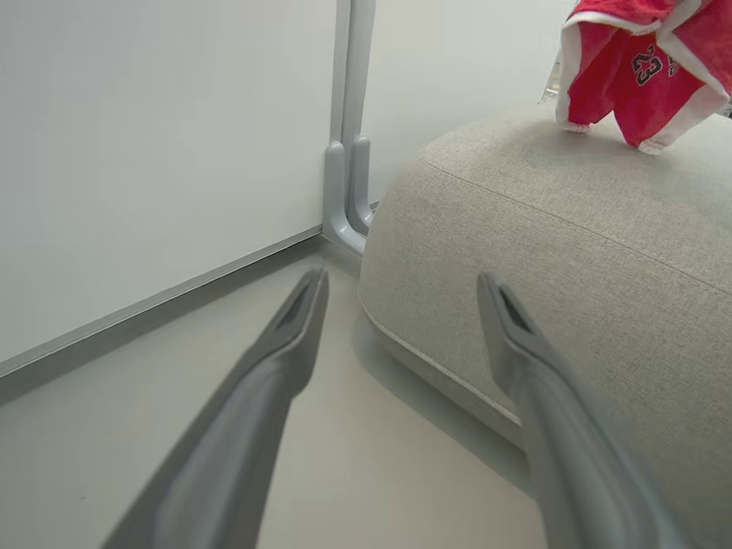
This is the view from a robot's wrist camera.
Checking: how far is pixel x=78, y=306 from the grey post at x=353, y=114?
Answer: About 49.5 centimeters
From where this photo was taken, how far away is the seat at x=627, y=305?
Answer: About 28.7 centimeters
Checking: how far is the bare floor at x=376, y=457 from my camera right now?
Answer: About 46.7 centimeters
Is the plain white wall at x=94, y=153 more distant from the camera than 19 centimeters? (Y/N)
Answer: Y
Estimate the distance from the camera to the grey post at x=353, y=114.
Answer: About 65.0 centimeters
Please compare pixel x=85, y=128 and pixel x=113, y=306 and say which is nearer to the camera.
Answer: Pixel x=85, y=128
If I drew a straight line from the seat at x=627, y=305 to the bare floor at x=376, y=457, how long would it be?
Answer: About 33.8 centimeters
